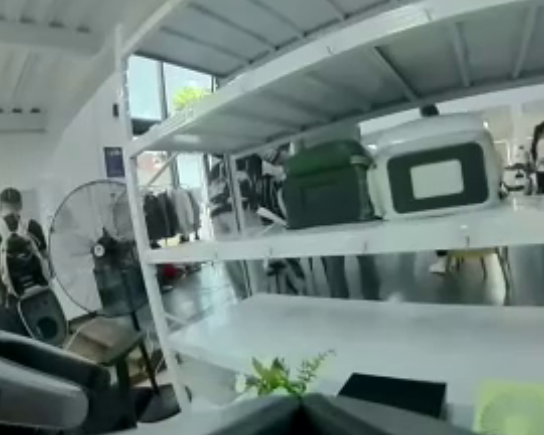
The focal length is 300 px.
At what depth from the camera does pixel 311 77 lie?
2.594 ft

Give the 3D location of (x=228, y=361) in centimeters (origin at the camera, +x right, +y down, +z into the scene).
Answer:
(-15.5, 48.9, 96.8)

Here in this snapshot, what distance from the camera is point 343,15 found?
1.137 m

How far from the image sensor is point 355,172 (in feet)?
2.722

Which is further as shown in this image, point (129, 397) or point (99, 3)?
point (99, 3)

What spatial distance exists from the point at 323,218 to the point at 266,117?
455mm

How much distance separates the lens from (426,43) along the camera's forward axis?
62.4 centimetres

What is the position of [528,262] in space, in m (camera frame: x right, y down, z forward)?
(2.747, 0.441, 2.587)

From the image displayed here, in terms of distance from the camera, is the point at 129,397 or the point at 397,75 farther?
the point at 129,397

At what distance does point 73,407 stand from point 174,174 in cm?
543.3

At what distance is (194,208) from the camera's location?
16.664 feet

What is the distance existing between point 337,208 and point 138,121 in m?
4.715

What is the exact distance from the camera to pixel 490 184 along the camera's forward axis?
604 mm

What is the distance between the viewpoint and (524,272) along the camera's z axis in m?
2.375

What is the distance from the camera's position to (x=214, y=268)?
4983 mm

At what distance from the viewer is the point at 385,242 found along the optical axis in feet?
1.914

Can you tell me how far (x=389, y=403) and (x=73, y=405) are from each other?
1.743 ft

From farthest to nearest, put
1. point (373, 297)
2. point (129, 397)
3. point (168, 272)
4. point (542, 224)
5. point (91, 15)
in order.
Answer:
1. point (168, 272)
2. point (91, 15)
3. point (373, 297)
4. point (129, 397)
5. point (542, 224)

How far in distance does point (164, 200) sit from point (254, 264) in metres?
3.531

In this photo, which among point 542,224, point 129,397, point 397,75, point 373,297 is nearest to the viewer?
point 542,224

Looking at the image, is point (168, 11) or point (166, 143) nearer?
point (168, 11)

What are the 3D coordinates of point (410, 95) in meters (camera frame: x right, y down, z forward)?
(0.469, -0.432, 0.962)

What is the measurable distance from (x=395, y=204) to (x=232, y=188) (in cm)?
104.4
